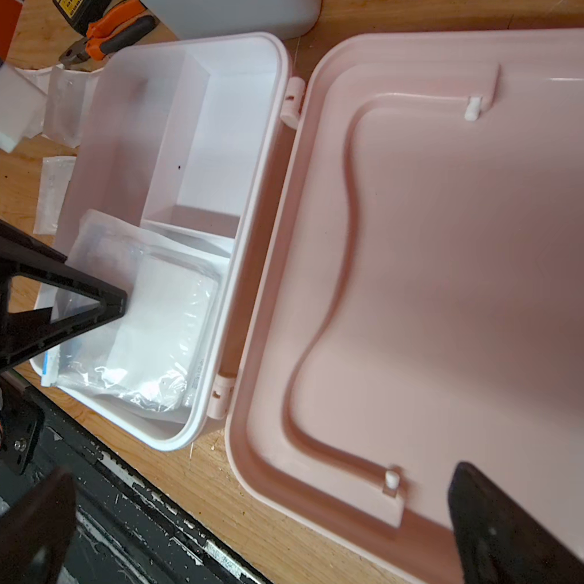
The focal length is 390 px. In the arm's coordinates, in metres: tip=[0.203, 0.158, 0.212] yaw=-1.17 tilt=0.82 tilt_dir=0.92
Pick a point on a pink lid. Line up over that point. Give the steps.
Pink lid: pixel (476, 321)
Where the gripper would land: (372, 426)
Gap right in the picture ~ 0.050 m
Gap up in the picture ~ 0.046 m
Picture right, in the arm's axes = (cos(yaw), sin(yaw)) = (cos(-1.17), sin(-1.17)) = (0.390, -0.921)
Picture up, in the arm's axes = (-sin(yaw), cos(yaw)) = (0.921, 0.390)
Move = gap right * picture right + gap up * picture up = 0.050 * (0.390, -0.921) + 0.046 * (0.921, 0.390) = (0.062, -0.028) m
Target = tip + move = (0.203, 0.158) + (0.062, -0.028) = (0.265, 0.130) m
Length of the move = sqrt(0.062**2 + (-0.028)**2) = 0.068 m
Lined up already (within 0.02 m)? 0.068 >= 0.02, so no
